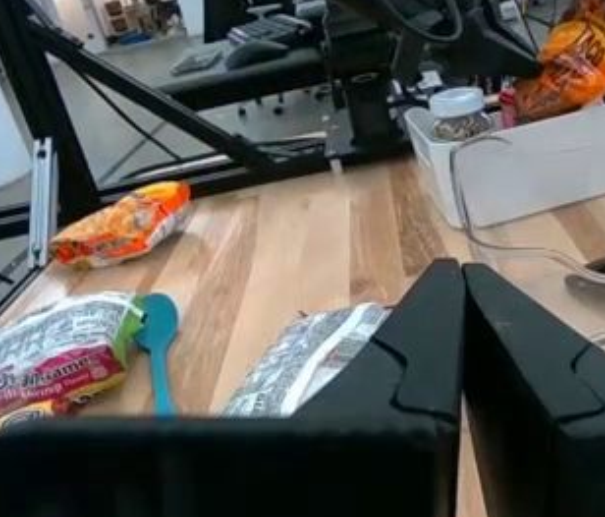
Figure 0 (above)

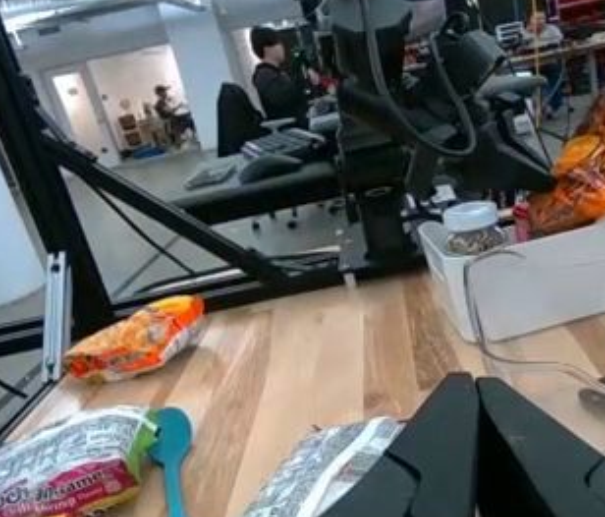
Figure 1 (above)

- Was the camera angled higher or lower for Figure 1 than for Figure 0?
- Higher
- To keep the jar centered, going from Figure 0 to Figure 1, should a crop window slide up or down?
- Down
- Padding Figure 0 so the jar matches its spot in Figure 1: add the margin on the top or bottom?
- Top
